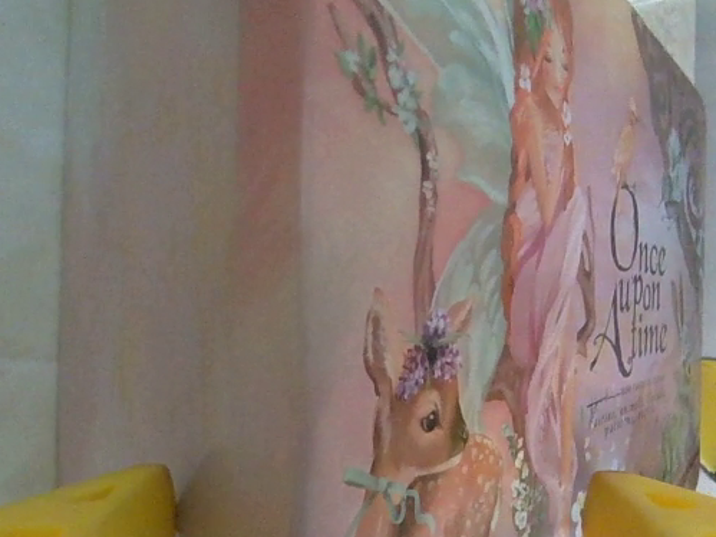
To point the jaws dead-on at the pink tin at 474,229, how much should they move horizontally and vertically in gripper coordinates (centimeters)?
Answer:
right: 1.7 cm, up: 3.7 cm
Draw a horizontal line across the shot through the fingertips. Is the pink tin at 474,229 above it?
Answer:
yes
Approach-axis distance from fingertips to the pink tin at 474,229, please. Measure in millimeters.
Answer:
30 mm
